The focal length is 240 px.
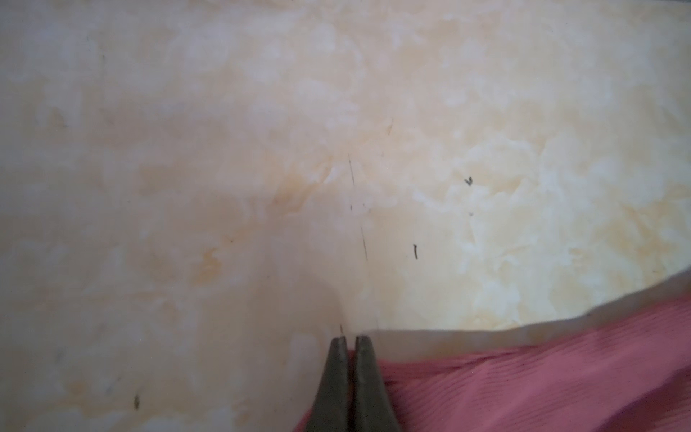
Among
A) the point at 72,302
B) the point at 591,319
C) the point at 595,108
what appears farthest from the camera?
the point at 595,108

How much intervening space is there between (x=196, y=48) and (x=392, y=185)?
126 mm

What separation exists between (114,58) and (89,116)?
0.106ft

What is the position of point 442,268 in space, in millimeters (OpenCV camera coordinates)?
(45, 24, 116)

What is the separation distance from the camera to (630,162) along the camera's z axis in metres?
0.14

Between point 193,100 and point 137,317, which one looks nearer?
point 137,317

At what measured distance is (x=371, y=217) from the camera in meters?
0.12

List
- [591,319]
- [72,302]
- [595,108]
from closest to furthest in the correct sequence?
[72,302] < [591,319] < [595,108]

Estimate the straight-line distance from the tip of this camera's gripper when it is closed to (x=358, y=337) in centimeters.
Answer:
0.6

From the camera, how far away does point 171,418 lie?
0.09 meters

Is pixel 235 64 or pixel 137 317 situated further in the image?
pixel 235 64

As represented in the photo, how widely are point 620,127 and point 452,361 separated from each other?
0.17 meters

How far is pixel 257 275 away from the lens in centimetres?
10.7

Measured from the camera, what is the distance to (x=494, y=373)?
0.340ft

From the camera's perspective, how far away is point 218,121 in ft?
0.40

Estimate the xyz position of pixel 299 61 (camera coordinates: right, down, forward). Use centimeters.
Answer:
(-2.7, -7.9, 13.4)

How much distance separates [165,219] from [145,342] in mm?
48

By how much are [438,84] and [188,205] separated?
14.5 centimetres

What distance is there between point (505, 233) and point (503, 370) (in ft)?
0.19

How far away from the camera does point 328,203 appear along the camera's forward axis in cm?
11.8

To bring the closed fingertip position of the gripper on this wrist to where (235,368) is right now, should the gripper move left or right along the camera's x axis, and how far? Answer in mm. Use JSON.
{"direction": "left", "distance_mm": 46}

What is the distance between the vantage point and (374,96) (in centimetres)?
13.4

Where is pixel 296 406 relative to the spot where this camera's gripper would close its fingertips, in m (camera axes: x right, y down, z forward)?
(-0.021, 0.022, 0.002)

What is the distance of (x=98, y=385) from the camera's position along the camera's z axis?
0.09 m

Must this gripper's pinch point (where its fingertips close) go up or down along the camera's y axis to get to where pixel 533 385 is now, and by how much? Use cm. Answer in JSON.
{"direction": "down", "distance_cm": 1.9}

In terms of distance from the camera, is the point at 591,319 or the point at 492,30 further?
the point at 492,30

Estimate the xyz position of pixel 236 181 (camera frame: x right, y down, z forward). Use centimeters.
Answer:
(-5.3, -1.4, 11.6)
